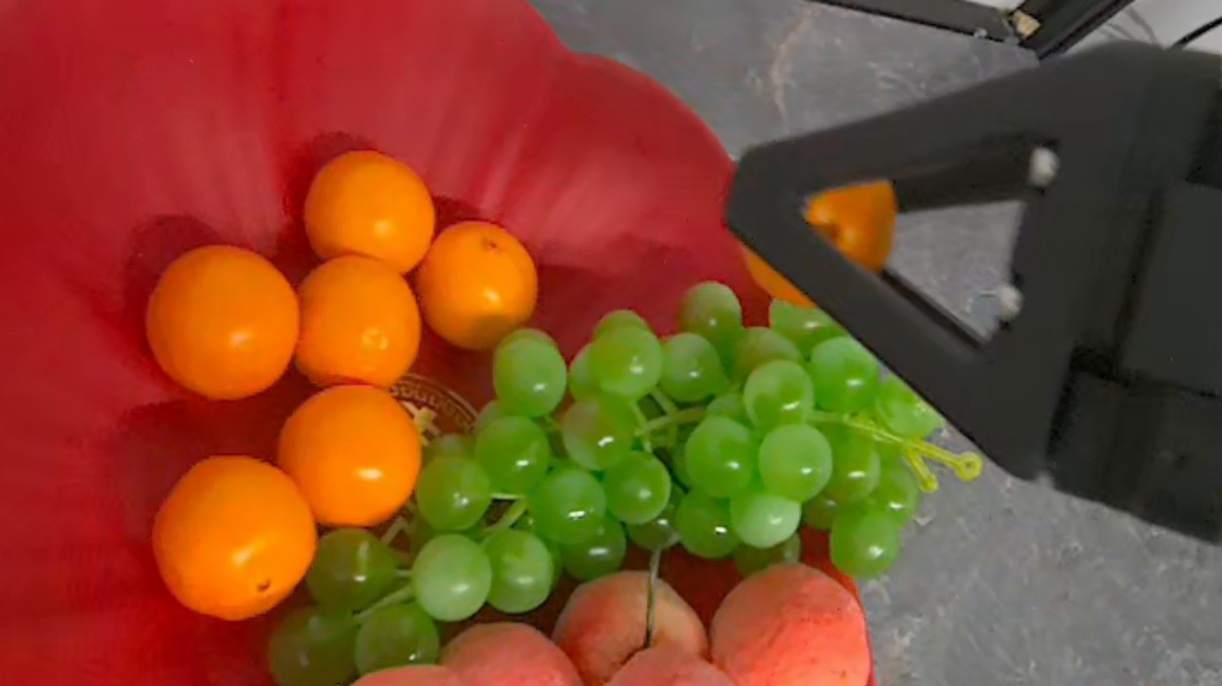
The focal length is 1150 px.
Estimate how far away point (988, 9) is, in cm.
65.6
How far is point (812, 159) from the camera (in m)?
0.217
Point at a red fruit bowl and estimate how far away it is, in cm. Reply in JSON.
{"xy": [160, 79], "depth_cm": 26.3}
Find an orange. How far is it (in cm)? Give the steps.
Location: (228, 520)
Edge pixels: (168, 495), (300, 583)
Size in pixels = √((300 − 168)² + (583 − 495)²) = 159 px
Real size ≈ 3.2 cm
Depth = focal length × real size / size in pixels = 1150 × 3.2 / 159 = 23.1 cm
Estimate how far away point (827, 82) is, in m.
0.501
